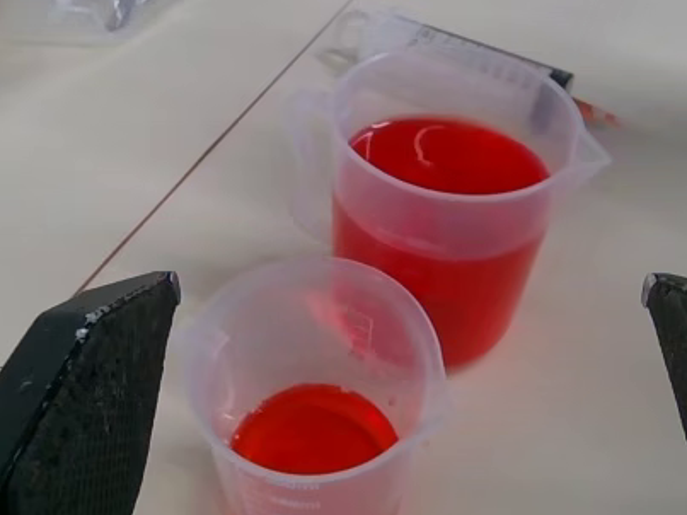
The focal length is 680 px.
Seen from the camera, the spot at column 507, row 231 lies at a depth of 9.2 in.
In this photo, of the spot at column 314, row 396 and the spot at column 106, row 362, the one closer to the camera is the spot at column 106, row 362.
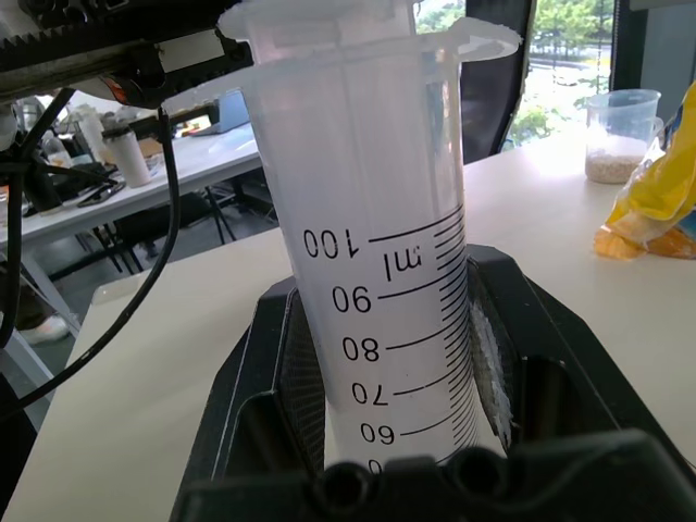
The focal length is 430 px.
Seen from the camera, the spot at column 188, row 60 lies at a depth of 4.1 in.
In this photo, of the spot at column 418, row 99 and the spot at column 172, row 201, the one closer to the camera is the spot at column 418, row 99.
